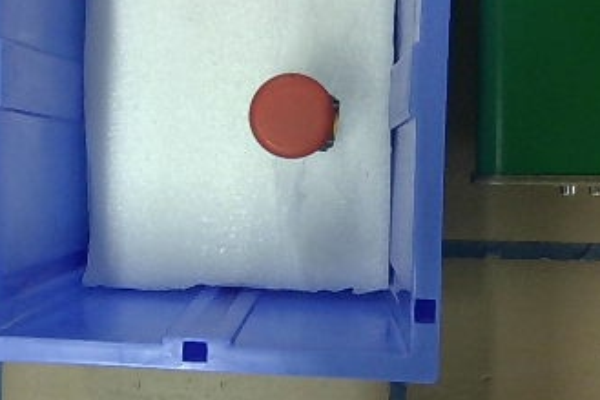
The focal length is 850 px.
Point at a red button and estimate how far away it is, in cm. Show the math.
Pixel: (290, 115)
Opposite edges: (248, 115), (338, 115)
Size in pixels = 338 - 248 = 90 px
True size ≈ 4.0 cm
Distance from the camera = focal length · true size / size in pixels = 850 · 4.0 / 90 = 37.8 cm
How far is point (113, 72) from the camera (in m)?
0.462
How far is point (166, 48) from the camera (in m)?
0.459
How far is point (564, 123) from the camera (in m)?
0.400
